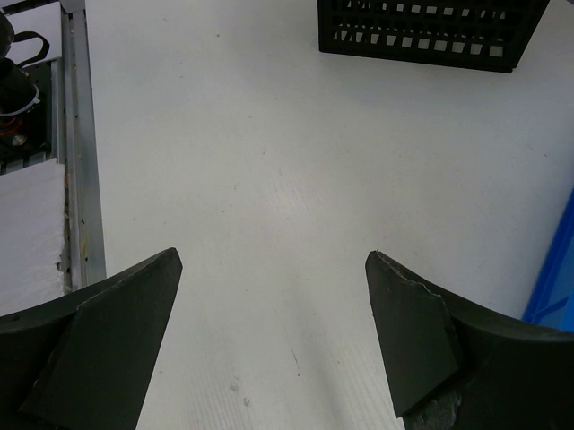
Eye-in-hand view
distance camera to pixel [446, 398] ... 7.8 cm
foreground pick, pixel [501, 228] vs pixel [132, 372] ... pixel [132, 372]
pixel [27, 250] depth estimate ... 38.3 cm
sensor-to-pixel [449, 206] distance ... 35.9 cm
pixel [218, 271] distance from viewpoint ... 34.9 cm
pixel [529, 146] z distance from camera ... 38.6 cm
